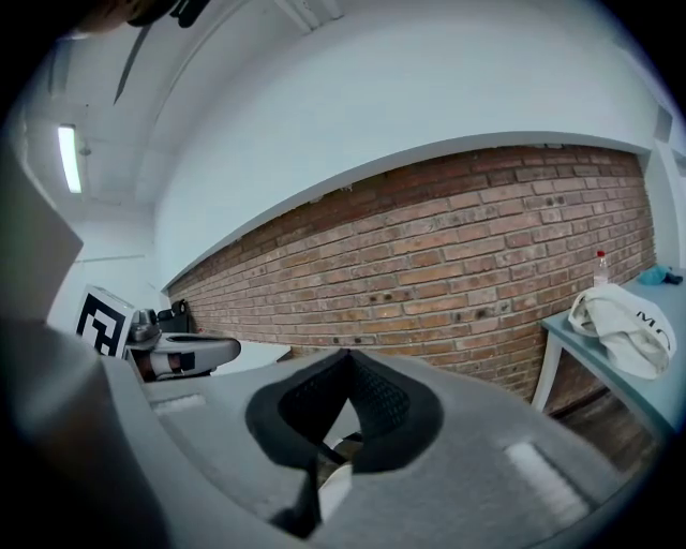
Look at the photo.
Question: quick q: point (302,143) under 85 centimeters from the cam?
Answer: Yes

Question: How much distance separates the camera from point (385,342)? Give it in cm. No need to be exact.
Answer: About 64 centimeters

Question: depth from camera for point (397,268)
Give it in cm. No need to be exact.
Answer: About 59 centimeters

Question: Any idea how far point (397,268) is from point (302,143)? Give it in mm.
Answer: About 615 millimeters

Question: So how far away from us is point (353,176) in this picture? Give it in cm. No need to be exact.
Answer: About 52 centimeters

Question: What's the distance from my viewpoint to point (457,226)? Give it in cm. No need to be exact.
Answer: About 50 centimeters

